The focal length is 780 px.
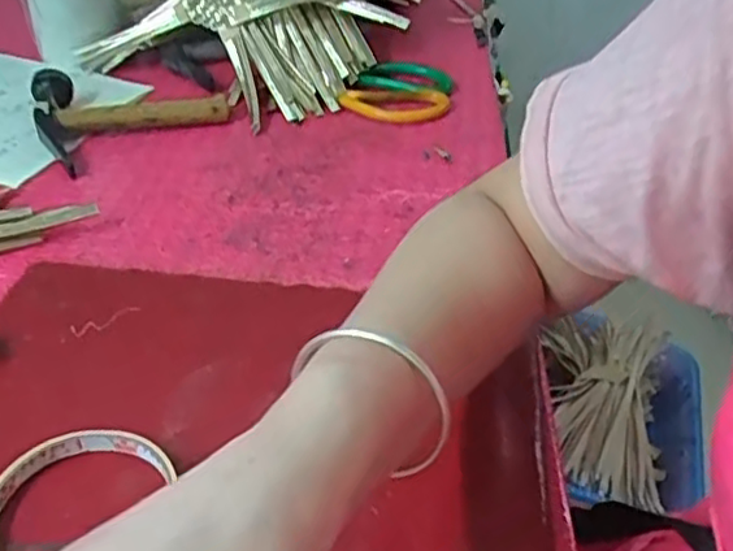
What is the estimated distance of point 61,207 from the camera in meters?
0.552

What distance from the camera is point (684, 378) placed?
4.042 ft

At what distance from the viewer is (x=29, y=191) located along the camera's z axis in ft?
1.862

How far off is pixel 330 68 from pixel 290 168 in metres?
0.130

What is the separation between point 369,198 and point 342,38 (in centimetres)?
20.8

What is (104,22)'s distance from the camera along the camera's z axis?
684 mm

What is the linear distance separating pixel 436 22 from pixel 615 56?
56.6 cm

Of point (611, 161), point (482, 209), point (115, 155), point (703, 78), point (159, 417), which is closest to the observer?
point (703, 78)

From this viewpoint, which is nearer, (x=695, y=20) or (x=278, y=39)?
(x=695, y=20)

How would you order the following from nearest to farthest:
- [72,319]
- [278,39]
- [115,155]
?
[72,319] < [115,155] < [278,39]

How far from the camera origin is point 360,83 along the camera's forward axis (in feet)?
2.303

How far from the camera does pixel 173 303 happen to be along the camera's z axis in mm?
456

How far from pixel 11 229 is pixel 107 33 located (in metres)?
0.251

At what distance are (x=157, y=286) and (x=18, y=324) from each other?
81mm

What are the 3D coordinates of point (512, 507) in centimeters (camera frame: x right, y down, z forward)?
(6.6, 10.4, 35.0)

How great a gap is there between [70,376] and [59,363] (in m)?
0.017

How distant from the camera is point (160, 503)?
0.599 ft

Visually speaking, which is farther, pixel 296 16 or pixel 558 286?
pixel 296 16

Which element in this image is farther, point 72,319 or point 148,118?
point 148,118

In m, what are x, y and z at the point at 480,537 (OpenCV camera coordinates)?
(0.047, 0.109, 0.326)

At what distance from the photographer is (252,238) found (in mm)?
544

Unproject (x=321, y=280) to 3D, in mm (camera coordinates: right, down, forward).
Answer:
(-29, 3, 497)

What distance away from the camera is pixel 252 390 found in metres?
0.405
